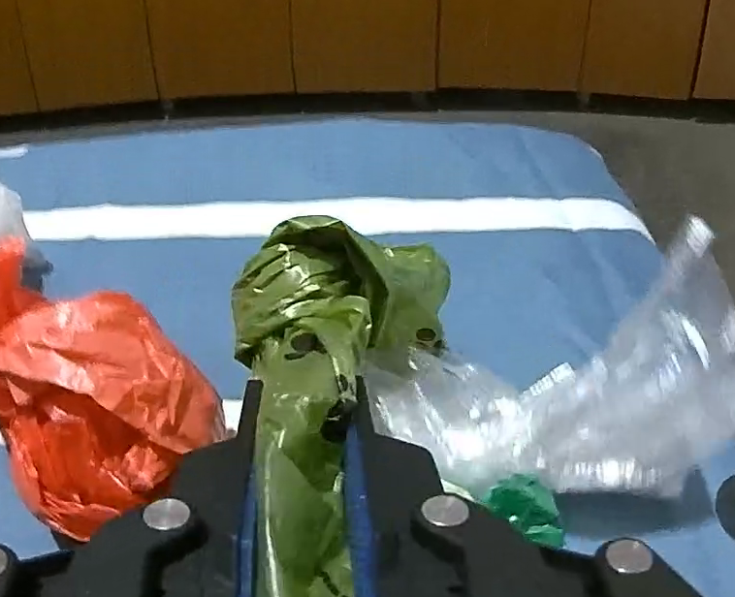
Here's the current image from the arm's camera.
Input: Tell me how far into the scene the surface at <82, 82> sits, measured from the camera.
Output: About 142.3 cm from the camera.
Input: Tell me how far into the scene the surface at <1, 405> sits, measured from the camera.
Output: About 15.8 cm from the camera.
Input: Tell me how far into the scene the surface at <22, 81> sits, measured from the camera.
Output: About 139.4 cm from the camera.
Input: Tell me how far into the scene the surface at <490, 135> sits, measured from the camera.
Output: About 37.0 cm from the camera.
